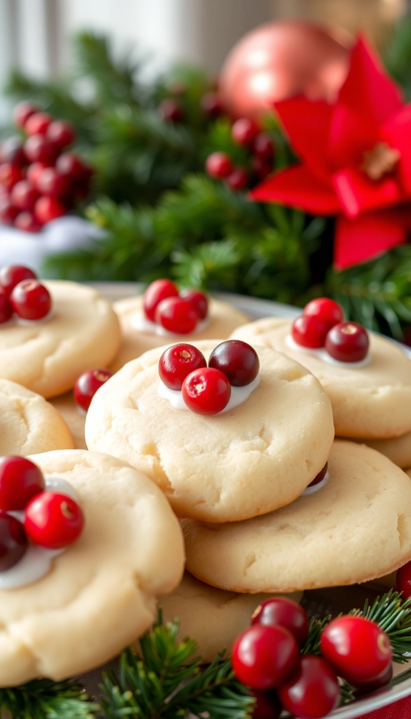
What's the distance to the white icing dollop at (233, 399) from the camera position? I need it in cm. 29.3 cm
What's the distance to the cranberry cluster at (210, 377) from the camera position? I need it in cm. 28.4 cm
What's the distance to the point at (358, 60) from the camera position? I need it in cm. 43.1 cm
